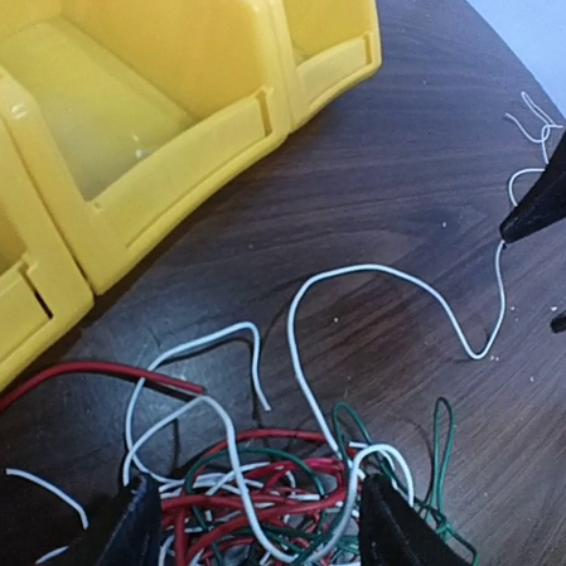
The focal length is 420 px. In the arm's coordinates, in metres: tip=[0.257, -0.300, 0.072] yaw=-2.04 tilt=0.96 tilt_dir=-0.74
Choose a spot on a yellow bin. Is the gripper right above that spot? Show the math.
Yellow bin: pixel (131, 75)
Going straight down, the gripper lands at: (210, 490)
Offset right in the image: about -0.057 m
Offset up in the image: about 0.200 m
Image right, in the arm's axes = (cos(yaw), sin(yaw)) = (cos(-2.04), sin(-2.04)) = (-0.452, -0.892)
Image up, in the arm's axes = (-sin(yaw), cos(yaw)) = (0.892, -0.452)
Move = offset right * image right + offset up * image up = -0.057 * (-0.452, -0.892) + 0.200 * (0.892, -0.452) = (0.204, -0.040) m
New position = tip + move = (0.257, -0.300) + (0.204, -0.040) = (0.461, -0.340) m
Distance to move = sqrt(0.204^2 + (-0.040)^2) = 0.208 m
Lined up (within 0.02 m)? 0.208 >= 0.02, so no
